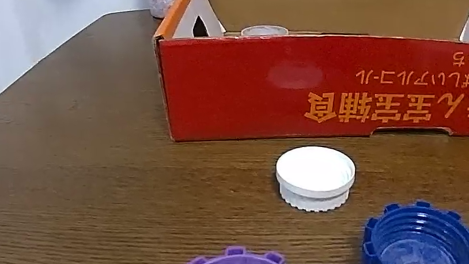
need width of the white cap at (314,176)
Approximately 1.5 inches.

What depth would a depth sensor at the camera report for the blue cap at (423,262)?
It's roughly 6.6 inches from the lens.

